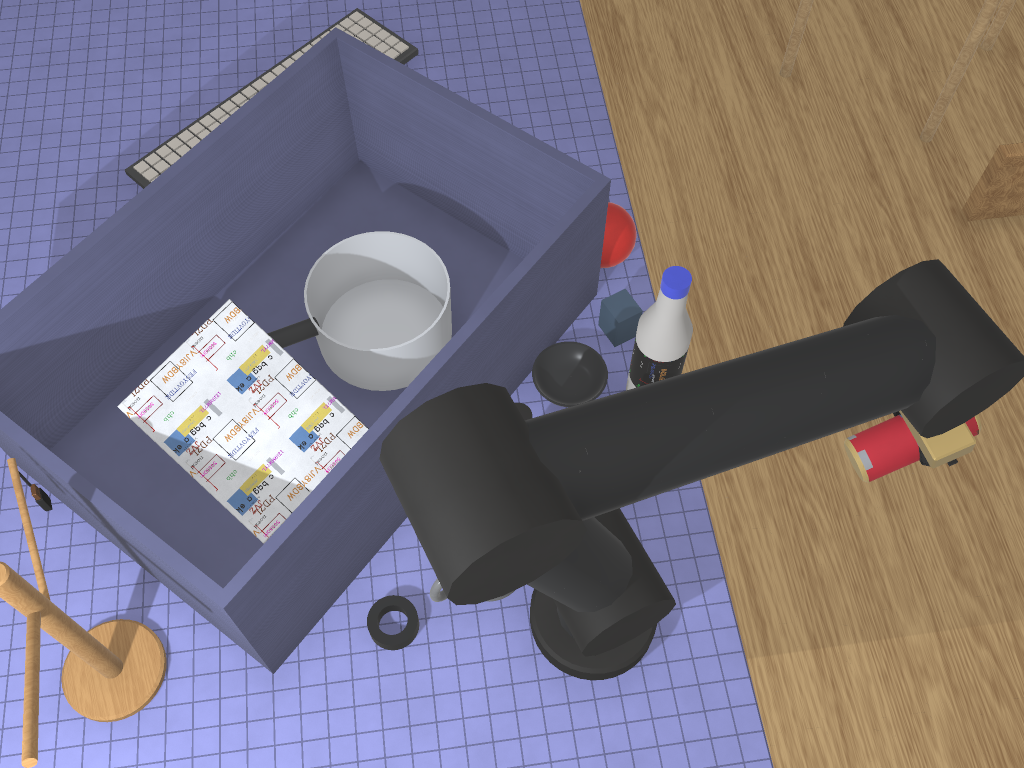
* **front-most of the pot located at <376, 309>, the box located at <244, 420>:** The box.
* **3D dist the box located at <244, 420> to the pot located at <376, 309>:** 293 millimetres.
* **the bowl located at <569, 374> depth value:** 1271 millimetres.
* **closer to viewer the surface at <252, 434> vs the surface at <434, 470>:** The surface at <434, 470>.
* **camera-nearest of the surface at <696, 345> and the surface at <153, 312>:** The surface at <153, 312>.
